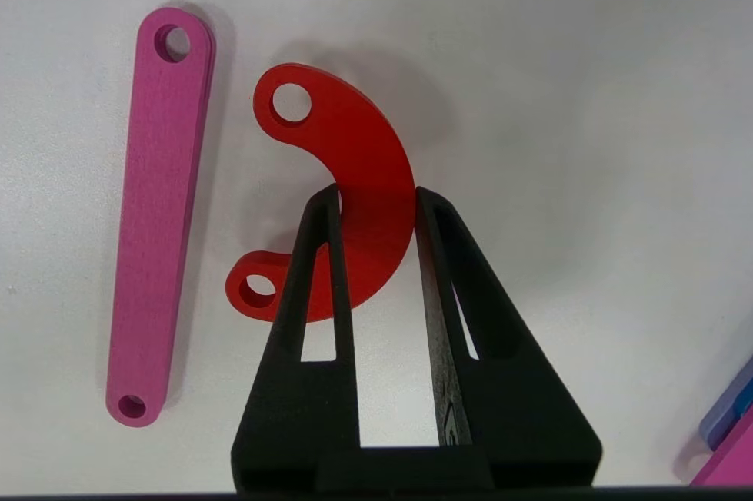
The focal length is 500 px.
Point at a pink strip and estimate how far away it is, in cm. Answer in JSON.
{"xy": [172, 84], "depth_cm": 12.7}
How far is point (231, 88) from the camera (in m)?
0.13
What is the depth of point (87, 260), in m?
0.15
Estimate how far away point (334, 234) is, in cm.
10.9
